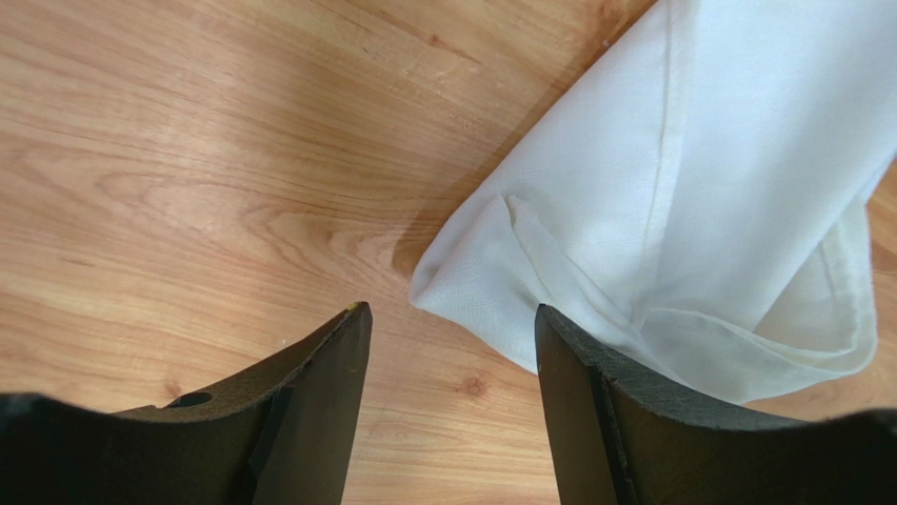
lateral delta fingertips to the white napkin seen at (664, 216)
Right 9.7cm
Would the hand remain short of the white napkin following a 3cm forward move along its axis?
Yes
